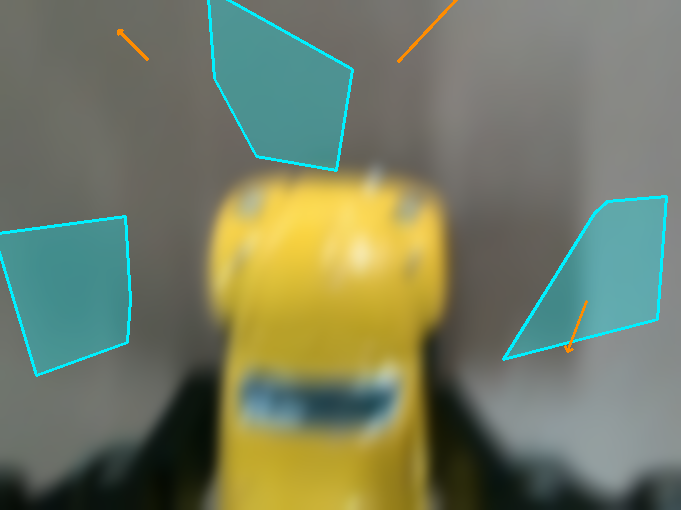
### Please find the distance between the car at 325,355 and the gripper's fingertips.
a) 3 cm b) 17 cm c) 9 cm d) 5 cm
d

